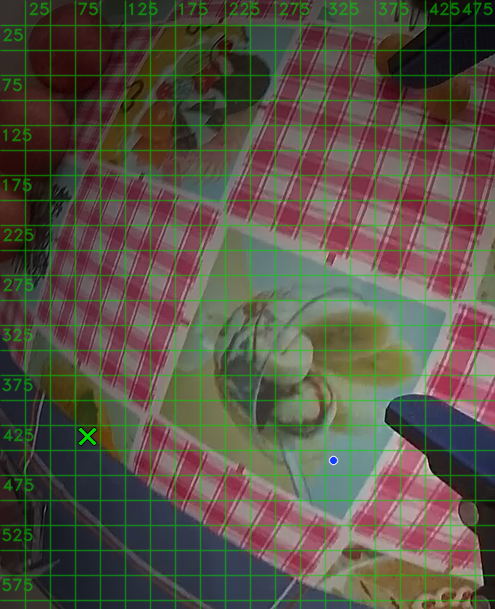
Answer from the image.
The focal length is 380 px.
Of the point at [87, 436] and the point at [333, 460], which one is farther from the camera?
the point at [87, 436]
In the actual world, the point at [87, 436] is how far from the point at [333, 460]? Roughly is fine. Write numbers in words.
six inches
